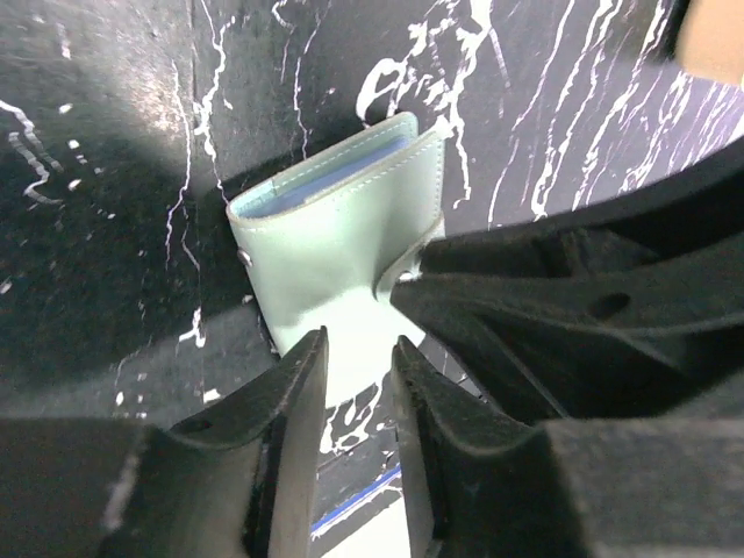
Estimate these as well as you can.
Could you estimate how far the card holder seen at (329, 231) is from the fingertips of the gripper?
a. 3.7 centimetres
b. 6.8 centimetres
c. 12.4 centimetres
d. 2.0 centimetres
a

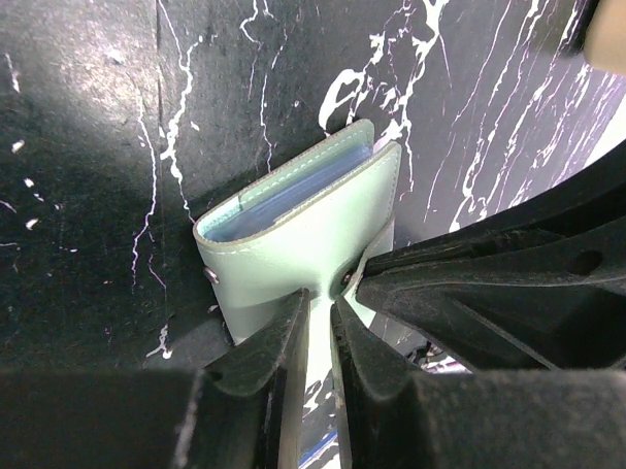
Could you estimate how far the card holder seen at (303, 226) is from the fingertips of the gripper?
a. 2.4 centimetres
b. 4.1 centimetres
b

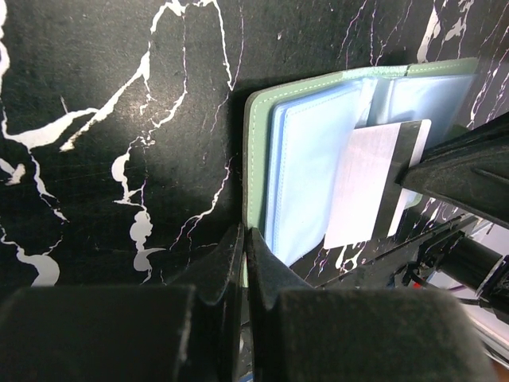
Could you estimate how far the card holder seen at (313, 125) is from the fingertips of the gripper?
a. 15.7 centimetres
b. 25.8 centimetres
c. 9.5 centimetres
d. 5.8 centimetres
d

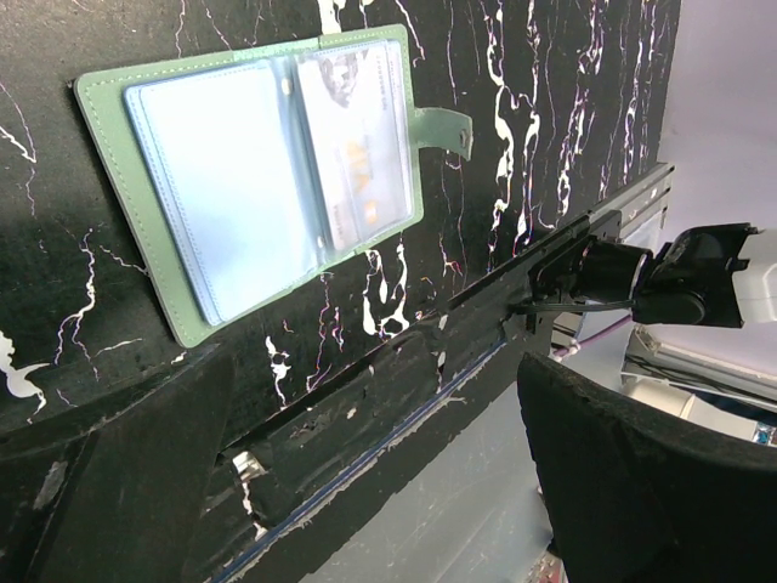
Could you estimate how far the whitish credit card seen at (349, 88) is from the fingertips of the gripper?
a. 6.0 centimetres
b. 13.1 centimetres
b

